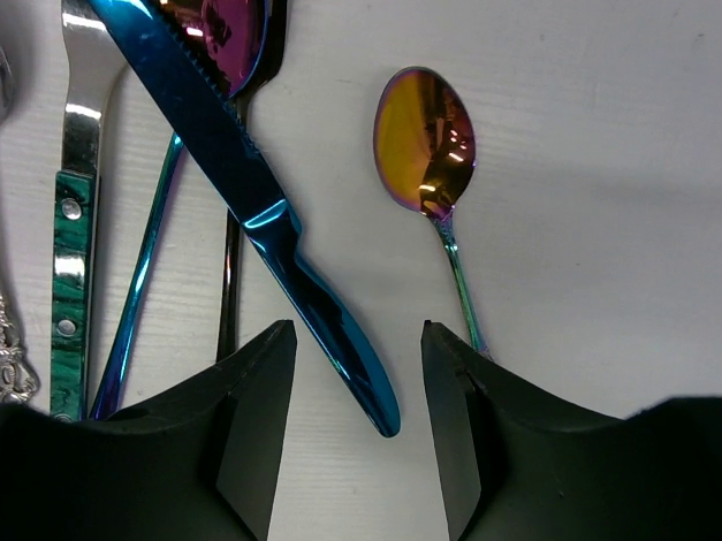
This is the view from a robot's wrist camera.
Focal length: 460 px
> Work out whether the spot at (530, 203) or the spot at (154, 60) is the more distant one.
the spot at (530, 203)
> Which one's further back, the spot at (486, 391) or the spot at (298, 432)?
the spot at (298, 432)
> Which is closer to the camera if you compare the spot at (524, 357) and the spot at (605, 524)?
the spot at (605, 524)
